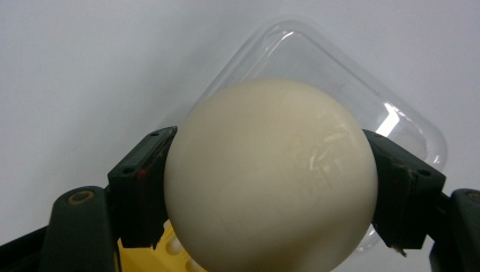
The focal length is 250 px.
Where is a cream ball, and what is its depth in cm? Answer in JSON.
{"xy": [271, 170], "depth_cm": 6.8}
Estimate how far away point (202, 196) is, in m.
0.071
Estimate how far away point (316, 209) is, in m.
0.068
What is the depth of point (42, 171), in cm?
17.5
